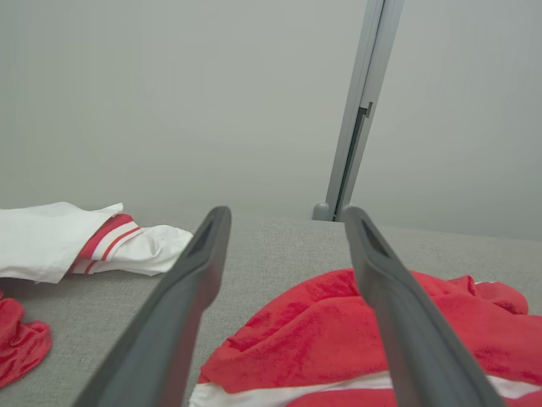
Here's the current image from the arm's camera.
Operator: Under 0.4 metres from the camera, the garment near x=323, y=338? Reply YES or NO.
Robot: YES.
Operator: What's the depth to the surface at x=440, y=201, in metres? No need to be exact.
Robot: 0.75 metres.
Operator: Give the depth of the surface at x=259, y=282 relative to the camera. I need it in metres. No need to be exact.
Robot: 0.32 metres.
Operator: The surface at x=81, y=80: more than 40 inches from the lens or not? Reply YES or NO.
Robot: NO.
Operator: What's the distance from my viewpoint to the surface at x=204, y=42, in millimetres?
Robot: 602 millimetres.
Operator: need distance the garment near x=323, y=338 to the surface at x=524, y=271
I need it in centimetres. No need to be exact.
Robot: 36 centimetres.
